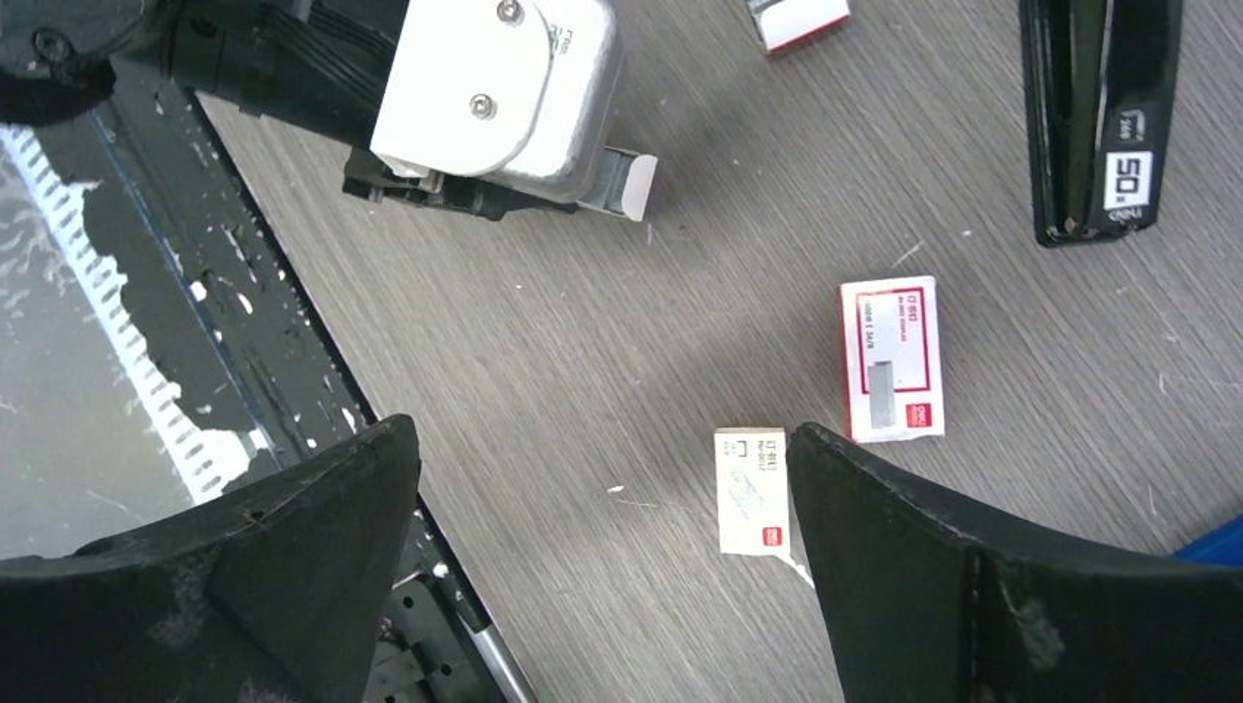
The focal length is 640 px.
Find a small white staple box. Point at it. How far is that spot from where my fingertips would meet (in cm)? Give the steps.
Where the fingertips would meet: at (601, 436), depth ≈ 14.9 cm
Small white staple box: at (891, 337), depth ≈ 26.1 cm
Ahead = object depth - fingertip depth = 26.1 - 14.9 = 11.2 cm
Right of the fingertips ≈ 11.8 cm
Down from the fingertips ≈ -2.7 cm
Total distance = sqrt(ahead^2 + right^2 + down^2) = sqrt(11.2^2 + 11.8^2 + (-2.7)^2) = 16.5 cm
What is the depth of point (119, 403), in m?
0.38
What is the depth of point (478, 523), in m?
0.33
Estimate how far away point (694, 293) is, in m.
0.30
